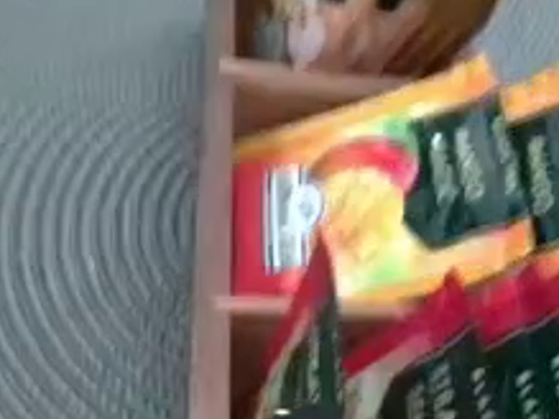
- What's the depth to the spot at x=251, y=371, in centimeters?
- Around 17.4 cm
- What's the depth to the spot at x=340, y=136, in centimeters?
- Around 21.2 cm
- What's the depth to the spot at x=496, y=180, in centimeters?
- Around 19.9 cm
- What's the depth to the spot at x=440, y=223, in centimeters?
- Around 19.3 cm
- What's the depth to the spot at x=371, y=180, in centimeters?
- Around 20.2 cm
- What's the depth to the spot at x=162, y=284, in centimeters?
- Around 23.4 cm
